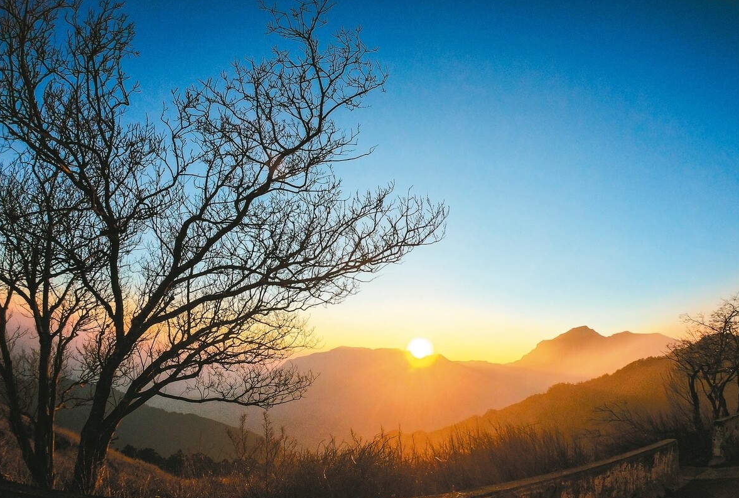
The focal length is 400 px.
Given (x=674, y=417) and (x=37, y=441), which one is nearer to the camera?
(x=37, y=441)

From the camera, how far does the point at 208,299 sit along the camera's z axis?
220 inches

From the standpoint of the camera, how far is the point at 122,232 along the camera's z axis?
5580 mm

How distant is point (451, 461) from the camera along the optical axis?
564 centimetres

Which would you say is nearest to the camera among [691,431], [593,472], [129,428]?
[593,472]

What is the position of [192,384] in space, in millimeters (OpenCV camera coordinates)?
(-2850, 2170, 6487)

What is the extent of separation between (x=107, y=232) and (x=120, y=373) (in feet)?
7.06

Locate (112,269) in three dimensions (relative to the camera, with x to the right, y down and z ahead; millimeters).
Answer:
(-3403, 273, 5353)

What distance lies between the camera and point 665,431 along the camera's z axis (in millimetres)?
9888

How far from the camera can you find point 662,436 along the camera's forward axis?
9.59m

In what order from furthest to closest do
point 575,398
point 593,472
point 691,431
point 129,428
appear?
1. point 129,428
2. point 575,398
3. point 691,431
4. point 593,472

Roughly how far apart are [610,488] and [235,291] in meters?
5.53

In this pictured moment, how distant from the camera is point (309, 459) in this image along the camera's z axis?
545 cm

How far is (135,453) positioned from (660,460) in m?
24.0

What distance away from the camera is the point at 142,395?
18.4ft

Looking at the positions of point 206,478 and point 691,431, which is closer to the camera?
point 206,478

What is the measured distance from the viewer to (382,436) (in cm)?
592

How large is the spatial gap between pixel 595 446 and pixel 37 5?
433 inches

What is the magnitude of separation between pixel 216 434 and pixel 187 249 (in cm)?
5998

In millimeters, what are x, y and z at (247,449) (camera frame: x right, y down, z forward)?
(-2206, 3605, 7249)

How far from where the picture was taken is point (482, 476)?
520 centimetres

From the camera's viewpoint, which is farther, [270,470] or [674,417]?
[674,417]

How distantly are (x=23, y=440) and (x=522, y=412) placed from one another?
39077 millimetres
